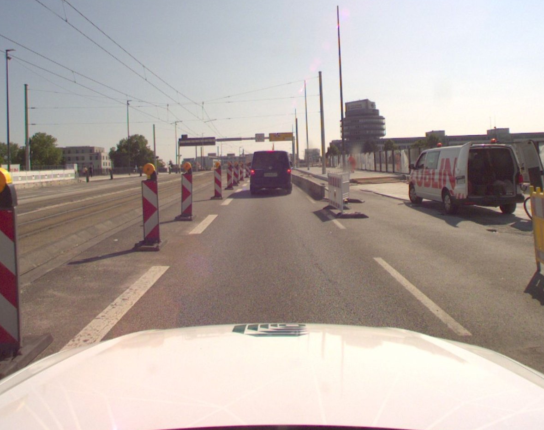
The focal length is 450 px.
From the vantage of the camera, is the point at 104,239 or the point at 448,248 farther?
the point at 104,239

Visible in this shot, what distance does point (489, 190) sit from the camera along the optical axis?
1275 centimetres

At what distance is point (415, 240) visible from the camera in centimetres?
852

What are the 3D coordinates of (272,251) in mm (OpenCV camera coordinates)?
(4, 570, 7575)

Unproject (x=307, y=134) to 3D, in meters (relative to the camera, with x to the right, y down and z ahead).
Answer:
(4.75, -10.85, 59.78)

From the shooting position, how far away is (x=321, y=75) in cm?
4154

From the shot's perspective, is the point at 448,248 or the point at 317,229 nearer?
the point at 448,248

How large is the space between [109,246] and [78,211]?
5680 millimetres

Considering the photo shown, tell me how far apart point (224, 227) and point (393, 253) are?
4287 millimetres

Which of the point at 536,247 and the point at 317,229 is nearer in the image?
the point at 536,247

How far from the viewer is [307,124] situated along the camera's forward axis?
59667mm

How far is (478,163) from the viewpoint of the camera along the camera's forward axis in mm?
13965

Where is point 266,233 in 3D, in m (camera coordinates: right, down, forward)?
(-0.10, 0.36, 9.33)

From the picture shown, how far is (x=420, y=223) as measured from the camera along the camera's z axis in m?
10.6

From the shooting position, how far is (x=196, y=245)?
324 inches

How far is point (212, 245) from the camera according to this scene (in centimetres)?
823

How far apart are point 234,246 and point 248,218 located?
3.79 metres

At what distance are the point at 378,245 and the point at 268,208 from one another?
6.79 m

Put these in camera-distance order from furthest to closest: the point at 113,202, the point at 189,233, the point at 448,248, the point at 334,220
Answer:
the point at 113,202 > the point at 334,220 > the point at 189,233 > the point at 448,248

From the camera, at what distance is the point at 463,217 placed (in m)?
12.1

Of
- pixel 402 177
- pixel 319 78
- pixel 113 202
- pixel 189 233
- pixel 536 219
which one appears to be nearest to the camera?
pixel 536 219

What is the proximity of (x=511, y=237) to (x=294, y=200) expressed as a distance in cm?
910

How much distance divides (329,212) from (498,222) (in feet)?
14.0
